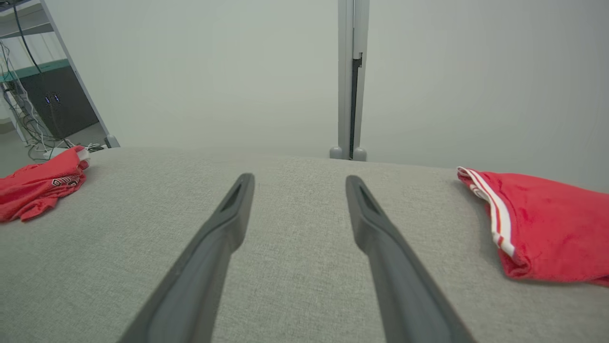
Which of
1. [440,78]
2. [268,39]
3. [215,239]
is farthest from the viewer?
[268,39]

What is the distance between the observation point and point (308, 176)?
0.380 meters

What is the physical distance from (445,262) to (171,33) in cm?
84.3

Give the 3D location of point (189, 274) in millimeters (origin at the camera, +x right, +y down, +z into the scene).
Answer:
(-30, 28, 61)

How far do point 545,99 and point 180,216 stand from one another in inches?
30.01

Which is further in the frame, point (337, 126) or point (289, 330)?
point (337, 126)

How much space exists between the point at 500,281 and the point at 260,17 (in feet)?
2.216

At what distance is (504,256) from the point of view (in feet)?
0.691

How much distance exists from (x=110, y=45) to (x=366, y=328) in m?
1.044

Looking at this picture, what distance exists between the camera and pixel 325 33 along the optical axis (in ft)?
1.835

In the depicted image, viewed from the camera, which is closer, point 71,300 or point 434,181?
point 71,300

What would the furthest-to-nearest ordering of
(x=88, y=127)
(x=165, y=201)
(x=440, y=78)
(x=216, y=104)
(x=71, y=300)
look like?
(x=88, y=127)
(x=216, y=104)
(x=440, y=78)
(x=165, y=201)
(x=71, y=300)

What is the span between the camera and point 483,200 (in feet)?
0.983

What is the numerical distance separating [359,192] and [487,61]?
0.600 metres

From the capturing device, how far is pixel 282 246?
0.253 m

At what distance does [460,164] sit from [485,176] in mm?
378

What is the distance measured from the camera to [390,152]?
674 millimetres

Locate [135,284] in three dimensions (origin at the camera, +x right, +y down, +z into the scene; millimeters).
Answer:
(-170, 117, 227)

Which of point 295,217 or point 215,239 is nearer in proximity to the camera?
point 215,239

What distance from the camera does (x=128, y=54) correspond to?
2.436 feet

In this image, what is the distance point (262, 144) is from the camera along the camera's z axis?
30.87 inches

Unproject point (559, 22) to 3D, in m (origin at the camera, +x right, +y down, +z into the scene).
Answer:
(0.503, -0.287, 0.422)

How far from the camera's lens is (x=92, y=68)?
32.30 inches
